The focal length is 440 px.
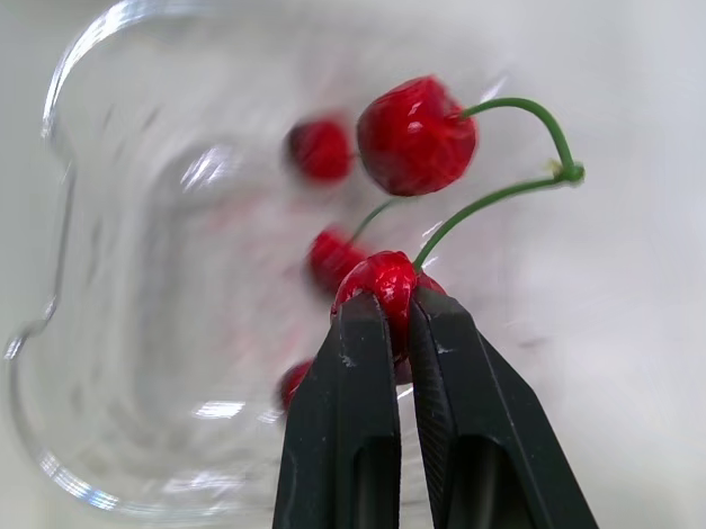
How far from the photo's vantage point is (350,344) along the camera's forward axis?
0.072 metres

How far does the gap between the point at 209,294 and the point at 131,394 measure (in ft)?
0.174

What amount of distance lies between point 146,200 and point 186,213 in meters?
0.018

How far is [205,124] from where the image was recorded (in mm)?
211

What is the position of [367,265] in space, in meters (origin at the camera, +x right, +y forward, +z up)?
(0.003, 0.100, 0.000)

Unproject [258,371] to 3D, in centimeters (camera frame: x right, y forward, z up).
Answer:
(-4.3, 19.8, -4.9)

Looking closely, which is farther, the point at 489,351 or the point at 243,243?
the point at 243,243

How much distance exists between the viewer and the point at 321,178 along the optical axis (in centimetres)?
19.9

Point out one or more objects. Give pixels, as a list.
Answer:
- stem [506,193]

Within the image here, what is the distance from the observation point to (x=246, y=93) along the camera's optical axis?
217 millimetres

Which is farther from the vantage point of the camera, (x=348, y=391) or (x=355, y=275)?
(x=355, y=275)

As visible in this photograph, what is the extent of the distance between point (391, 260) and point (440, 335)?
0.028 meters

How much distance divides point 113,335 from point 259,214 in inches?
3.27

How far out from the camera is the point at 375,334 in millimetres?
74

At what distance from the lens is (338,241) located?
19.7 centimetres

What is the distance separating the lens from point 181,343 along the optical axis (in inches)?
7.62

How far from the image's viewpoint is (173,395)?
0.189 m

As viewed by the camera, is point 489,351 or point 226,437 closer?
point 489,351
